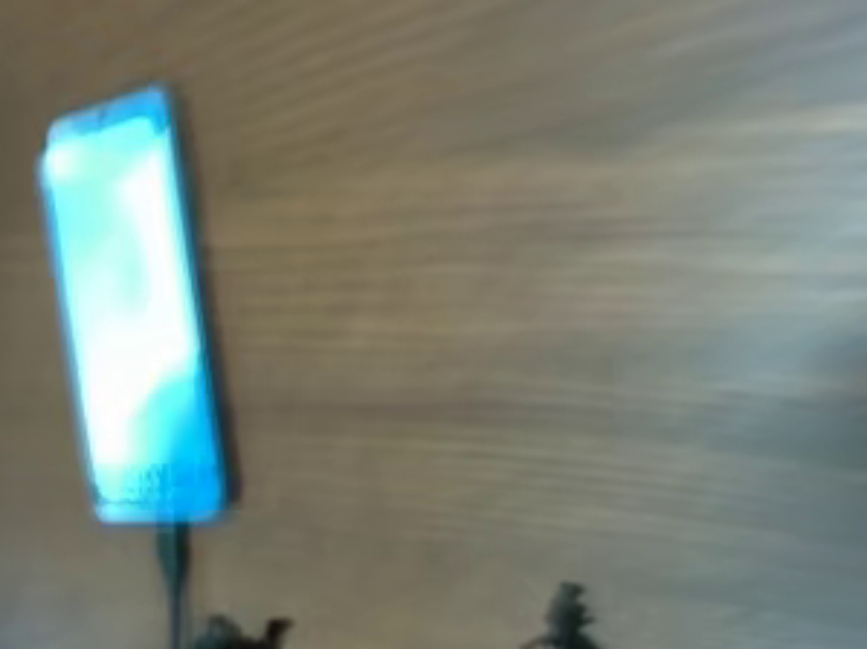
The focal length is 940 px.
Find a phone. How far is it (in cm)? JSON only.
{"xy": [114, 175], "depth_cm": 35.9}
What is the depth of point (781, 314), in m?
0.25
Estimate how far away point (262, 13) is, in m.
0.33
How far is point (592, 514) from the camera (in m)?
0.28
